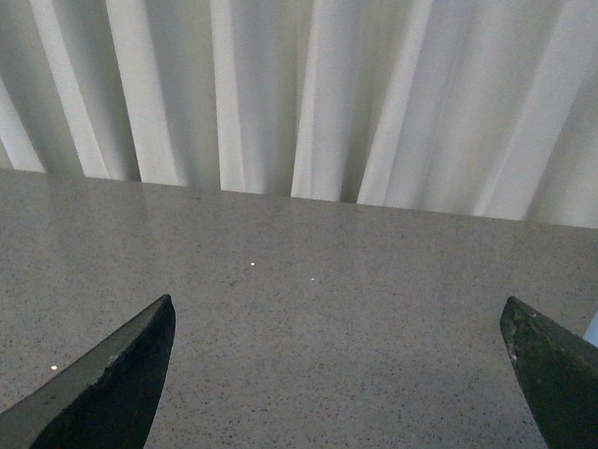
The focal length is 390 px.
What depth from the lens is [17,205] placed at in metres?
0.67

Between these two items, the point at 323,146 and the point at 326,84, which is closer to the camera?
the point at 326,84

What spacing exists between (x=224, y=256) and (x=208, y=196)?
0.646 ft

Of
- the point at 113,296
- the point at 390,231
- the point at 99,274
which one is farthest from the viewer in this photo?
the point at 390,231

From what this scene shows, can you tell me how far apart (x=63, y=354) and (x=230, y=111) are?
1.328 feet

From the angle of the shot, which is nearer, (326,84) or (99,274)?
(99,274)

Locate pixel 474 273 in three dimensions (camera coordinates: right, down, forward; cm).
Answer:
(23.8, 6.6, 52.8)

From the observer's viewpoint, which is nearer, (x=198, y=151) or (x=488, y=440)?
(x=488, y=440)

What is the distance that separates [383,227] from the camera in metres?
0.63

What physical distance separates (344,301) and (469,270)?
0.620ft

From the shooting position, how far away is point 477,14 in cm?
51.1

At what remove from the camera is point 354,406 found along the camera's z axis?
0.35m

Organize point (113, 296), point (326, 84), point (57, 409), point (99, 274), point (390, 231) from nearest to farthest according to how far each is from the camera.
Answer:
1. point (57, 409)
2. point (113, 296)
3. point (99, 274)
4. point (326, 84)
5. point (390, 231)

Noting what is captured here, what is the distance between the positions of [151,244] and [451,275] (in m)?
0.42

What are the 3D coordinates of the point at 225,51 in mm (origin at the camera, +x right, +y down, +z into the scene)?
(-106, -249, 564)

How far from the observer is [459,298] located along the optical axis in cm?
48.4

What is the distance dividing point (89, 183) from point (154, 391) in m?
0.77

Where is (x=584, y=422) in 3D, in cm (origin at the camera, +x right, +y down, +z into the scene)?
(5.5, 3.8, 7.4)

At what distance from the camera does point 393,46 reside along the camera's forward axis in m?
0.54

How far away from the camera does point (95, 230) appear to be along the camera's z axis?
60.4cm

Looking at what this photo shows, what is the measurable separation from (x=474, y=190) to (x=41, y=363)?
25.41 inches

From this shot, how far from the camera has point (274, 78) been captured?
611 mm

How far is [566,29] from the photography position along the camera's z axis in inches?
19.27
